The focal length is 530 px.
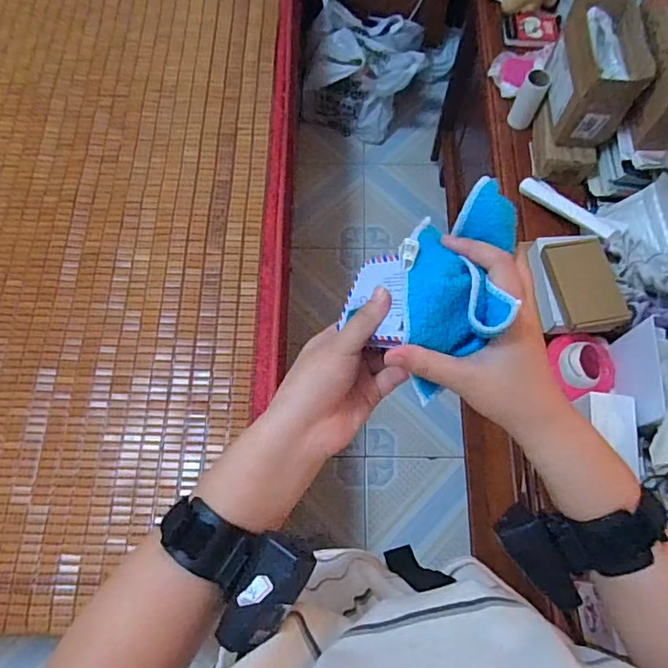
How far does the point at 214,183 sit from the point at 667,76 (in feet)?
2.544

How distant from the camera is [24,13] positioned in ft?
4.083

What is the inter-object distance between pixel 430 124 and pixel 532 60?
71.3 centimetres

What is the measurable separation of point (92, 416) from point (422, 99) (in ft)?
4.937

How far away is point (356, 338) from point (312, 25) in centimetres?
157.9

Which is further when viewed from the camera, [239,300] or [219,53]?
[219,53]

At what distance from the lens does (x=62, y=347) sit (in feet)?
3.048

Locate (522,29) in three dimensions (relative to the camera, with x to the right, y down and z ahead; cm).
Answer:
(38.8, -62.7, 110.9)

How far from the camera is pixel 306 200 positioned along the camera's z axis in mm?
1790

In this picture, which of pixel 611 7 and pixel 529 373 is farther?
pixel 611 7

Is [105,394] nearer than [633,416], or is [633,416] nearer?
[633,416]

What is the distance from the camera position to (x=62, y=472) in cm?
84.4

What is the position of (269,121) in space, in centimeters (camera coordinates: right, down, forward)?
(-13.4, -44.4, 111.9)

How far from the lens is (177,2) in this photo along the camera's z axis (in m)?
1.254

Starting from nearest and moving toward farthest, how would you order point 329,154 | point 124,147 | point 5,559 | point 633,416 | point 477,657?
point 477,657, point 633,416, point 5,559, point 124,147, point 329,154

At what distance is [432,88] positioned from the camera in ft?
5.908

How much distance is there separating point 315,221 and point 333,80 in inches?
16.31

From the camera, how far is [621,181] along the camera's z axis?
915mm

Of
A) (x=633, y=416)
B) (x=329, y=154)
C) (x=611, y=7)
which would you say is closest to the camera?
(x=633, y=416)

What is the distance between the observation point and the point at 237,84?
1.162 metres

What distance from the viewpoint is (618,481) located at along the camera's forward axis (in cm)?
33.2

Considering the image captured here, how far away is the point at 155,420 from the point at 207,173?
0.501 m

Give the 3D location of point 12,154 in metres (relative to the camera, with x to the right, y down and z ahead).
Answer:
(-0.660, -0.369, 1.099)
